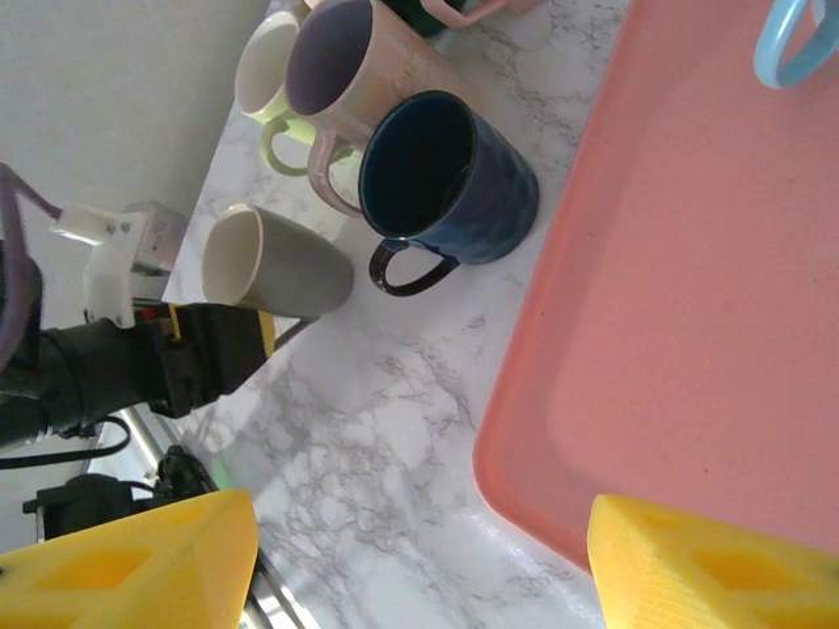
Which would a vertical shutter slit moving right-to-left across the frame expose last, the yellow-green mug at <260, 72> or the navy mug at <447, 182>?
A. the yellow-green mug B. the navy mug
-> A
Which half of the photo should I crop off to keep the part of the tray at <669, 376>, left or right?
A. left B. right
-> A
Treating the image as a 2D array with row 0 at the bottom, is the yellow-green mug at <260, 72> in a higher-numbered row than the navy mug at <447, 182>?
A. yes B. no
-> A
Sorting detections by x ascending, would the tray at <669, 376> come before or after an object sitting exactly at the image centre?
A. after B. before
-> A
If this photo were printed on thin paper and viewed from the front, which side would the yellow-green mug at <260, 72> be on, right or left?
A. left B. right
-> A
